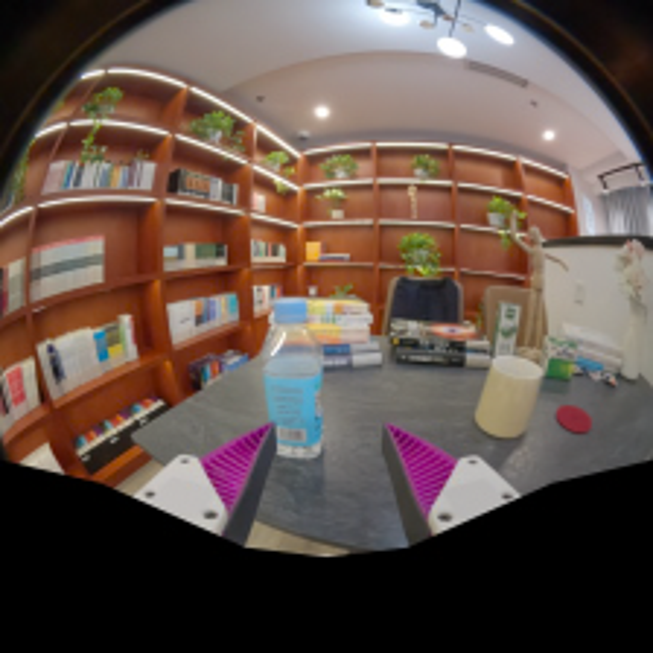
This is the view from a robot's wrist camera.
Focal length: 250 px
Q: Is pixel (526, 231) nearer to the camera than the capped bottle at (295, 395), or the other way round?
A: the capped bottle at (295, 395)
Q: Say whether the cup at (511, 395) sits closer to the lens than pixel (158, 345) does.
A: yes
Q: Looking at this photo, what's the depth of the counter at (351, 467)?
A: about 0.24m
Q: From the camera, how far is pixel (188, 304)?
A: about 1.46m
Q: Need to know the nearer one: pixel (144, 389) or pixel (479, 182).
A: pixel (144, 389)
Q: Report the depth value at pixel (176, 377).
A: about 1.34m
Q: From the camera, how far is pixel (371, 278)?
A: about 2.51m
